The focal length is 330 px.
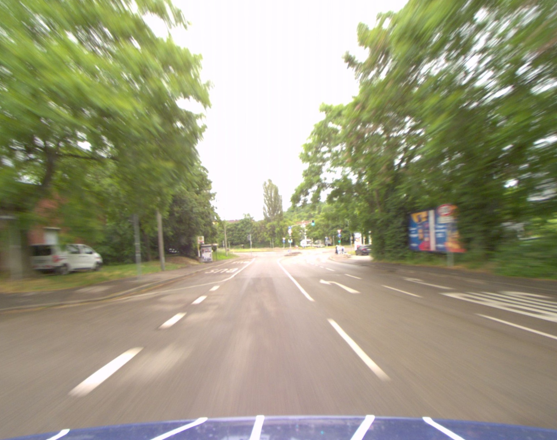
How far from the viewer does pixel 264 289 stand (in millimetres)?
12683

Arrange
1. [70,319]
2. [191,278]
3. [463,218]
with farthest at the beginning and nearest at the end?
[191,278] → [463,218] → [70,319]

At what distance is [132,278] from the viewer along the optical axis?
1833cm

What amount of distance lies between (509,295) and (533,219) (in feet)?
15.0

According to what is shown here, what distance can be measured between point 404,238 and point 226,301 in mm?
17966

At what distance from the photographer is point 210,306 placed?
30.4 feet

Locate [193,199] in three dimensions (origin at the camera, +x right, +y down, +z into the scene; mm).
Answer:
(-8928, -2094, 33635)

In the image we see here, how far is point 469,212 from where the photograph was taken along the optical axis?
15.3m

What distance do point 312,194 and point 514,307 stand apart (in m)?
23.8

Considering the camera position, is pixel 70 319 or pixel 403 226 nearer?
pixel 70 319

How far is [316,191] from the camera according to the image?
30996 millimetres

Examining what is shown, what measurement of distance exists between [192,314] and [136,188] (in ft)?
30.2

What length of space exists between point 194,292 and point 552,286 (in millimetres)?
11722

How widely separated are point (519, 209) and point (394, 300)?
9161 millimetres

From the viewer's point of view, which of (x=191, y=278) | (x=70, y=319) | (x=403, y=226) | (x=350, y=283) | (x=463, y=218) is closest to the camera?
(x=70, y=319)

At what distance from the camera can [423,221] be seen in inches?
874

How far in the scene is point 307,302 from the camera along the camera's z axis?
32.3 ft

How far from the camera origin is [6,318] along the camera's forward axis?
8097 mm

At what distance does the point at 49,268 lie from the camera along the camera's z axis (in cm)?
1695

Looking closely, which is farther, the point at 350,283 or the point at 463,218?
the point at 463,218

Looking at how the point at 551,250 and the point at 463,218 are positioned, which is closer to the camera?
the point at 551,250

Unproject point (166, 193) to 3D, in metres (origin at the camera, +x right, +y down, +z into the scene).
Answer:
(-5.47, -1.25, 15.70)

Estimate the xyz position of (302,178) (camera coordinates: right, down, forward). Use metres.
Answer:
(2.08, -3.70, 30.53)
